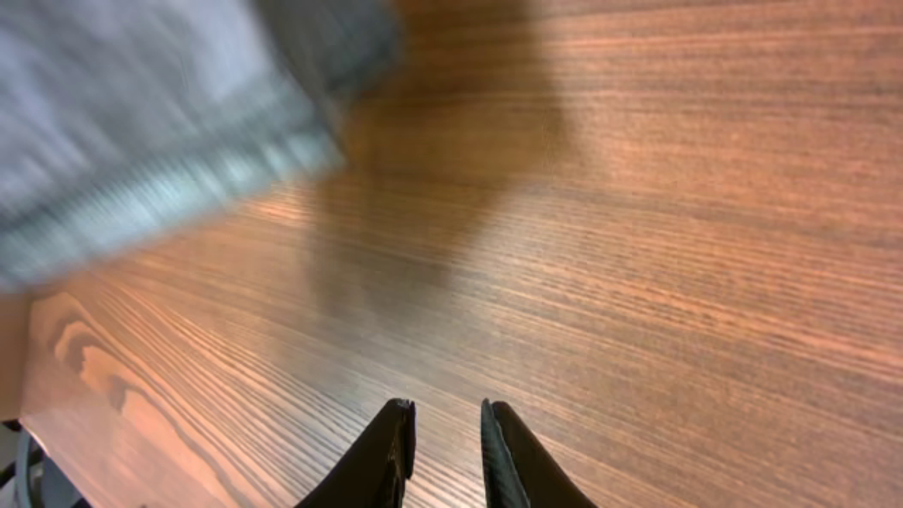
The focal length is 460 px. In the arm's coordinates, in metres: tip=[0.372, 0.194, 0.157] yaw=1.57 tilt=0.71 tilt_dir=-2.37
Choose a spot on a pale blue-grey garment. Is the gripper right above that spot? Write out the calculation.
Pale blue-grey garment: at (264, 71)
Going straight down, the gripper lands at: (613, 336)
Error right in the picture ~ -0.094 m
Error up in the picture ~ 0.107 m
Picture right, in the arm's axes = (cos(yaw), sin(yaw)) = (cos(1.57), sin(1.57)) = (0.001, 1.000)
Picture up, in the arm's axes = (-sin(yaw), cos(yaw)) = (-1.000, 0.001)
Move = error right * picture right + error up * picture up = -0.094 * (0.001, 1.000) + 0.107 * (-1.000, 0.001) = (-0.107, -0.094) m
Target = tip + move = (0.372, 0.194) + (-0.107, -0.094) = (0.265, 0.100) m
Length of the move = sqrt((-0.107)**2 + (-0.094)**2) = 0.142 m
Lined up (within 0.02 m)? 0.142 >= 0.02, so no
